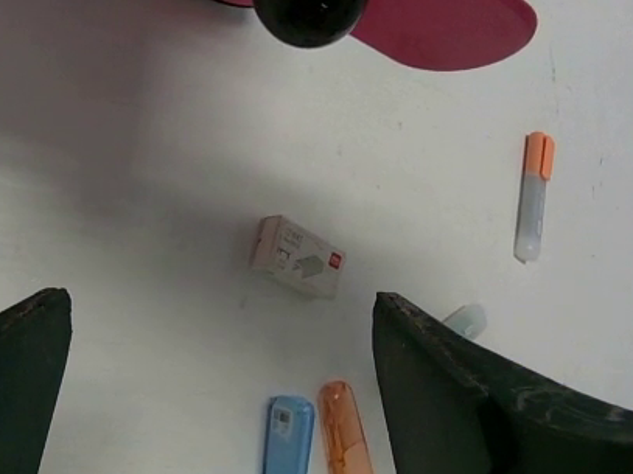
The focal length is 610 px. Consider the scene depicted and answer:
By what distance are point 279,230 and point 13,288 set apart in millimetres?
139

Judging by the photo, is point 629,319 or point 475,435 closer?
point 475,435

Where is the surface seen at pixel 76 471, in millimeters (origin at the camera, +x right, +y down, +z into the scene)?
(-102, 101, 251)

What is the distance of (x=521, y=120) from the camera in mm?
571

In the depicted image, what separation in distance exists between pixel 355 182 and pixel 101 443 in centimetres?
22.2

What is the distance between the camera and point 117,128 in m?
0.28

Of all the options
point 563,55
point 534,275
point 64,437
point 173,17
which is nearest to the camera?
point 64,437

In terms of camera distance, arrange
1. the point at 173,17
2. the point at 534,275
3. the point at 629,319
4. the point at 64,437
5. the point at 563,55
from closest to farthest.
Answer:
the point at 64,437 < the point at 173,17 < the point at 534,275 < the point at 563,55 < the point at 629,319

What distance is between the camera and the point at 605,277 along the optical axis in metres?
0.68

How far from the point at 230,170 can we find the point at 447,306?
0.700 feet

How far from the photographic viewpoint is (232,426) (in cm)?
31.2

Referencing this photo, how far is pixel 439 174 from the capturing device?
469 millimetres

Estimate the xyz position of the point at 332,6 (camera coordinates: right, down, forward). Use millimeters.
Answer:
(4, -57, 152)

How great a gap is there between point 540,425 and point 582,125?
663mm

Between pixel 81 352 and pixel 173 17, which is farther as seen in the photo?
pixel 173 17

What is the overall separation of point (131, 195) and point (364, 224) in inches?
6.66

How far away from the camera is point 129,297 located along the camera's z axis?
276 mm

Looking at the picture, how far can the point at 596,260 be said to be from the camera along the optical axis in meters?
0.67

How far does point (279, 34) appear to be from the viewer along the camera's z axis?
0.16 m

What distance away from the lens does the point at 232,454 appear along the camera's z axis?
0.31m

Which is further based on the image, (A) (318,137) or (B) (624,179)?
(B) (624,179)

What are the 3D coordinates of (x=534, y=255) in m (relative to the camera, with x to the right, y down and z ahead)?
(0.189, 0.016, 0.560)

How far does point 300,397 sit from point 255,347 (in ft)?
0.14
